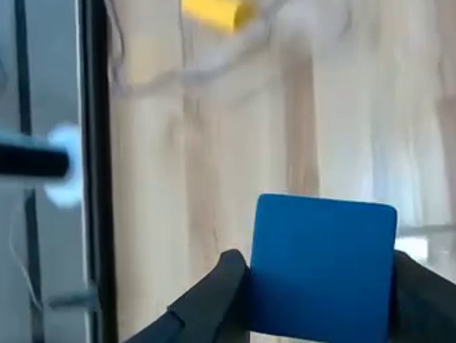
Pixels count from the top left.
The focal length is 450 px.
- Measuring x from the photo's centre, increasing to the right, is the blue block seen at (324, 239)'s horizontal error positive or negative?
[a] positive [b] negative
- a
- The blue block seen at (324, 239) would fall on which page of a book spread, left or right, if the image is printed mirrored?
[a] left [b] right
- a
